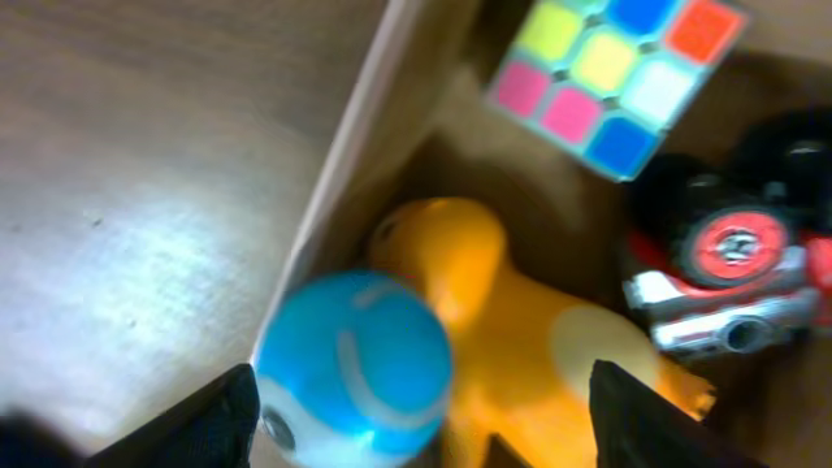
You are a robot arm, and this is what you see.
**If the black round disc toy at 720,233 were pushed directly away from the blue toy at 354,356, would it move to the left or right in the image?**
right

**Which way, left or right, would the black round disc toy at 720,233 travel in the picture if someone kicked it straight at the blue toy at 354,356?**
left

